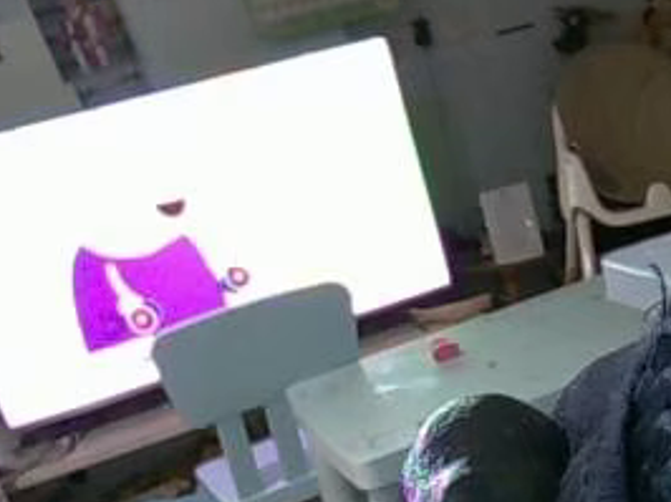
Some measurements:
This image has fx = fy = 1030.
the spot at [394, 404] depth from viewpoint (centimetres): 151
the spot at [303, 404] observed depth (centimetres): 163
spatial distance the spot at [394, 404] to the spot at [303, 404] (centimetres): 18
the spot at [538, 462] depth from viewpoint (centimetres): 8
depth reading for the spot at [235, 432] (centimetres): 174
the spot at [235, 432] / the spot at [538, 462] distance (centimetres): 169
